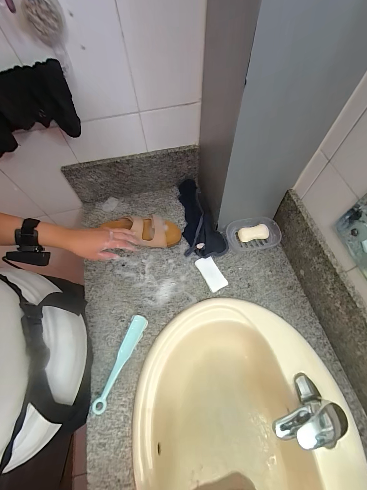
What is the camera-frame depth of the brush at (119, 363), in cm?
49.8
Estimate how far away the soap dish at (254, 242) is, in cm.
63.4
